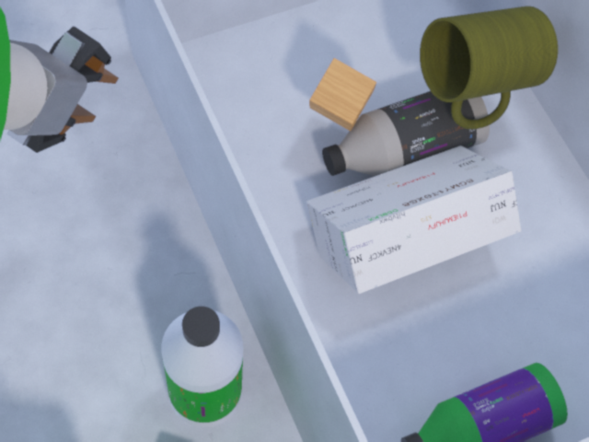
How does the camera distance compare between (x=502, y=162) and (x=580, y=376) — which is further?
(x=502, y=162)

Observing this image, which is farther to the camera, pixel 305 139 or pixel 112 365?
pixel 305 139

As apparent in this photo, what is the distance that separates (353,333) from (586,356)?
0.748 feet

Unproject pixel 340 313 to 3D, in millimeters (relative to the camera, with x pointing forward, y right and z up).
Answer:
(1004, 46, -91)

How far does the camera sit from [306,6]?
3.859 feet

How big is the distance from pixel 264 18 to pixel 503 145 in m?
0.305

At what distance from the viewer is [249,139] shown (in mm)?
1090

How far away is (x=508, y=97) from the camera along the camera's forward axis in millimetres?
1039

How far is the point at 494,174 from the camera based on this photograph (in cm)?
95.9

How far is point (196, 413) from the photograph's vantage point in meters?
0.911

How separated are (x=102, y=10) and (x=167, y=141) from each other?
0.624 feet

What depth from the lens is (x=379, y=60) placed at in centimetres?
114.7

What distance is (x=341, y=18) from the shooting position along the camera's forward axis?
117.1 centimetres

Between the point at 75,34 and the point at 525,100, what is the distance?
559 mm

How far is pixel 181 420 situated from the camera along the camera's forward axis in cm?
94.9

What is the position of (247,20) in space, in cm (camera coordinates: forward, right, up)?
(115.7, -5.4, 22.6)

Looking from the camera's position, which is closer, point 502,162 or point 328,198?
point 328,198
